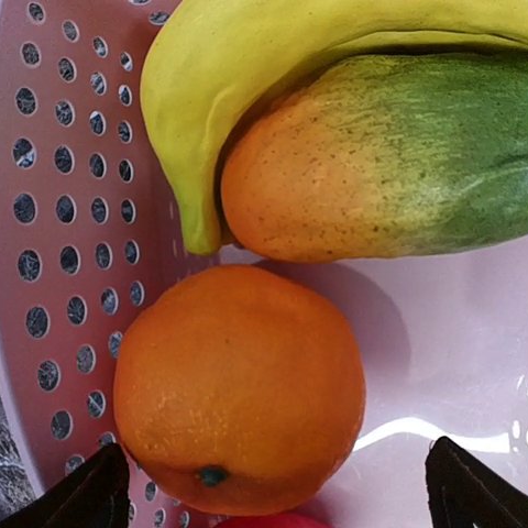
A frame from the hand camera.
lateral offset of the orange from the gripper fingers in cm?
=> left 0.9
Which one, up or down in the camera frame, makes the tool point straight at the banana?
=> up
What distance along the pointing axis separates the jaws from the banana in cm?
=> 2.5
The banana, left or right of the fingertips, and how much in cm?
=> left 0.5
